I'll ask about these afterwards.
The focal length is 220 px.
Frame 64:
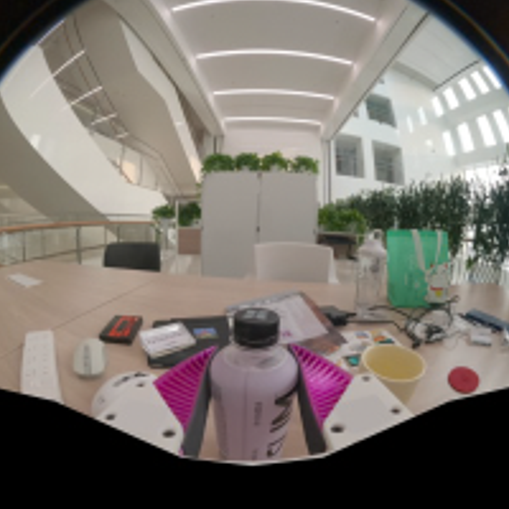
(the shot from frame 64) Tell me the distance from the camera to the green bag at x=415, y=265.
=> I'd say 0.57 m.
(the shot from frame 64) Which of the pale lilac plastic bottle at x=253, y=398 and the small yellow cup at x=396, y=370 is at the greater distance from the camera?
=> The small yellow cup lies farther out.
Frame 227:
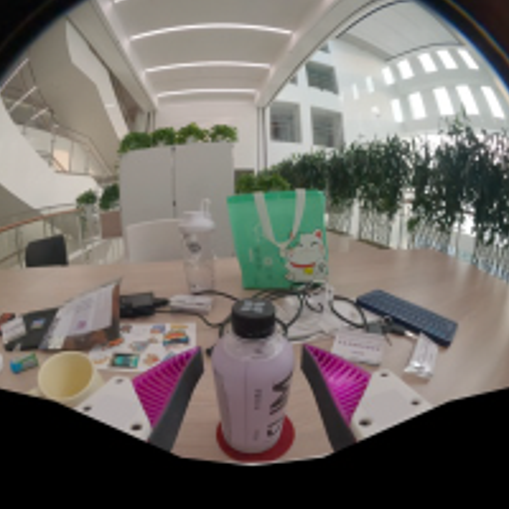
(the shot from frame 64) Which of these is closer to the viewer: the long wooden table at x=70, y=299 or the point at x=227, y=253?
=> The long wooden table at x=70, y=299, I think.
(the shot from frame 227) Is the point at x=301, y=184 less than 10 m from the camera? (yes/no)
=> yes
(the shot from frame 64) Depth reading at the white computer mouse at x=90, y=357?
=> Roughly 0.25 m from the viewpoint.
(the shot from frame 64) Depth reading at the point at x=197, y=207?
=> That's 3.10 m.
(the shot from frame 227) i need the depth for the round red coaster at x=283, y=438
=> I'd say 0.18 m.
